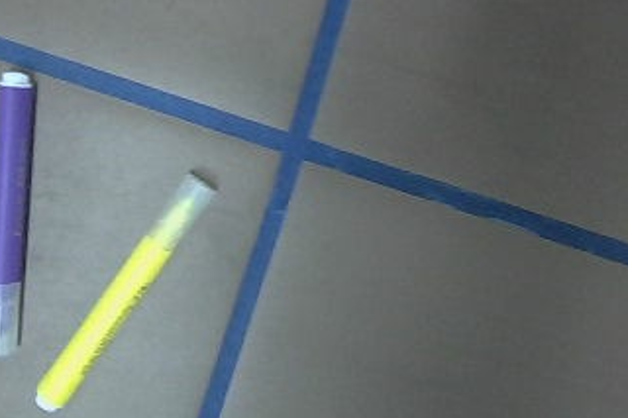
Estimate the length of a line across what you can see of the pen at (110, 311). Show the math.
Actual span ≈ 13.9 cm
Opposite edges: (42, 406), (204, 181)
Span in pixels = √((204 - 42)² + (406 - 181)²) = 277 px
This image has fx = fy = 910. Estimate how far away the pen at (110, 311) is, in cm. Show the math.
Distance = focal length × actual span / span in pixels = 910 × 13.9 / 277 = 45.7 cm
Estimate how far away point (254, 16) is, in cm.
43.3
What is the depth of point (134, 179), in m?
0.44
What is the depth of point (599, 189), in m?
0.44
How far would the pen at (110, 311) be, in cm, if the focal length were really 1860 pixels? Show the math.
Distance = focal length × actual span / span in pixels = 1860 × 13.9 / 277 = 93.3 cm
